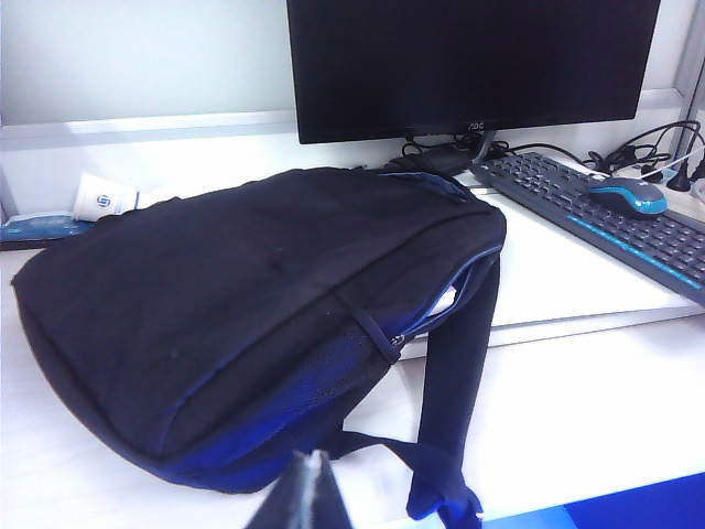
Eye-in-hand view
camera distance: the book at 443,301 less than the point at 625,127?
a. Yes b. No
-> a
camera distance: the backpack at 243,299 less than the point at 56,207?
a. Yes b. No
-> a
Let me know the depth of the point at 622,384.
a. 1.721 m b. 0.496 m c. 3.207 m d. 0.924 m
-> b
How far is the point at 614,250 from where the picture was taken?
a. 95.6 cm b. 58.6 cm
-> b
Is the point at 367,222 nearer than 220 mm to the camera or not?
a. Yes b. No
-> b
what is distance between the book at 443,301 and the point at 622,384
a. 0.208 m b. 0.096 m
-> a
